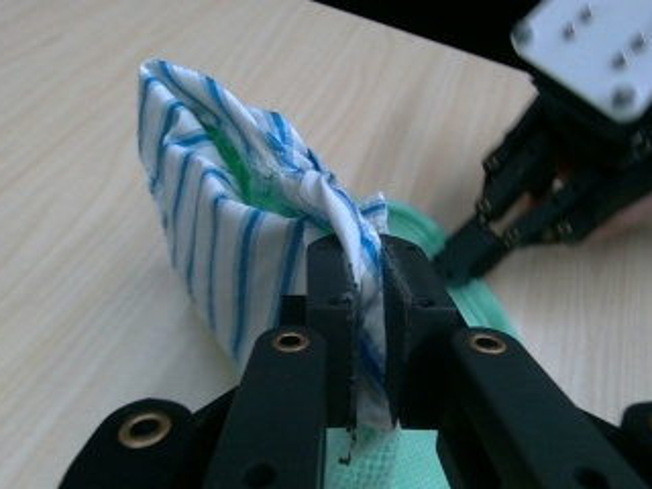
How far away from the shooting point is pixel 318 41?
378 mm

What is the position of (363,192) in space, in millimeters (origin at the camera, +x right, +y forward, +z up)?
(24, 283, 33)

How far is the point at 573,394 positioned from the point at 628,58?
158 millimetres

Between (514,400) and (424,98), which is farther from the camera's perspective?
(424,98)

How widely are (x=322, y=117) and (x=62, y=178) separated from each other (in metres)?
0.175

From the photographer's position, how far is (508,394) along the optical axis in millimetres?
59

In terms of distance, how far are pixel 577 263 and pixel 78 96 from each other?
34.6 cm

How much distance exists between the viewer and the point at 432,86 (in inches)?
14.25

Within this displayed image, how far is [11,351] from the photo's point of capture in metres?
0.198

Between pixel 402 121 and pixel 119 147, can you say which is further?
pixel 402 121

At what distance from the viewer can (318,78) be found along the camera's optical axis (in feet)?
1.143

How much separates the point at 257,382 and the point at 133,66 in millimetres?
334

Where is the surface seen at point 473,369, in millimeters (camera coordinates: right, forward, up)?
(22, 64, -18)

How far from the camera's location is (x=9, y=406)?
185 millimetres

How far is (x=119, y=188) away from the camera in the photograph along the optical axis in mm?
260

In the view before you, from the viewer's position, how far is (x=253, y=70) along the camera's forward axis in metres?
0.343

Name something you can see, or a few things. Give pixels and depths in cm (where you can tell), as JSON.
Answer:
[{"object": "table", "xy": [23, 204], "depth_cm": 24.5}, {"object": "green cloth", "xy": [420, 229], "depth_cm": 26.9}, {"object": "blue-striped cloth", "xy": [235, 204]}]

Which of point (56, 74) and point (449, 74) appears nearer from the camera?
point (56, 74)
